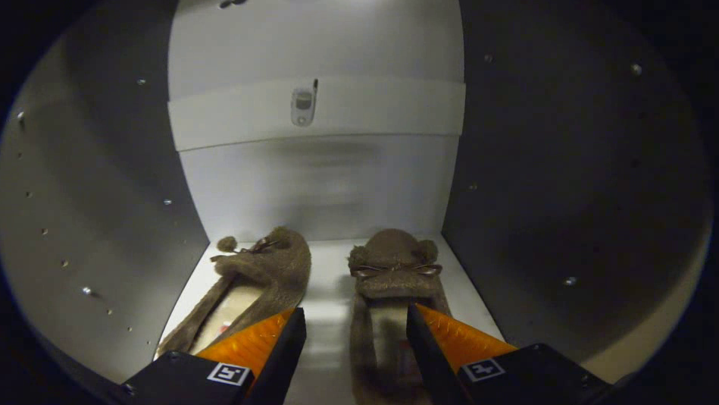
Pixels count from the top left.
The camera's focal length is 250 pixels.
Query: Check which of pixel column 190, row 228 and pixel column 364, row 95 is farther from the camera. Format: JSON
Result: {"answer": "pixel column 190, row 228"}
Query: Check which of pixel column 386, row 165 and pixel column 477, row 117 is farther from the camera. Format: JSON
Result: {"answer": "pixel column 386, row 165"}
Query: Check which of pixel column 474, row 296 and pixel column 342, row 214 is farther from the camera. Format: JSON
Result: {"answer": "pixel column 342, row 214"}
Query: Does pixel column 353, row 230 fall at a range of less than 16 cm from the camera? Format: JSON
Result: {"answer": false}
